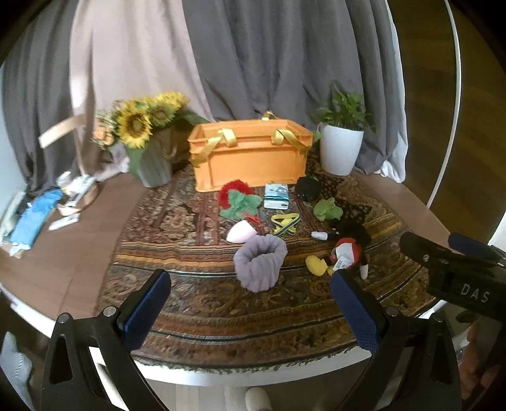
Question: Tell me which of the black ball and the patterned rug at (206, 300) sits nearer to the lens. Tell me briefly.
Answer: The patterned rug sits closer.

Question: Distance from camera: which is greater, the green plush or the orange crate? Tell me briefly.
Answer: It would be the orange crate.

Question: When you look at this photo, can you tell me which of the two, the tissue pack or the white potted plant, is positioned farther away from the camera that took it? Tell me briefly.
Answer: The white potted plant.

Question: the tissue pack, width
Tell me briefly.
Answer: 0.053 meters

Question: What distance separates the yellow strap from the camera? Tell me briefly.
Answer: Roughly 0.353 meters from the viewpoint.

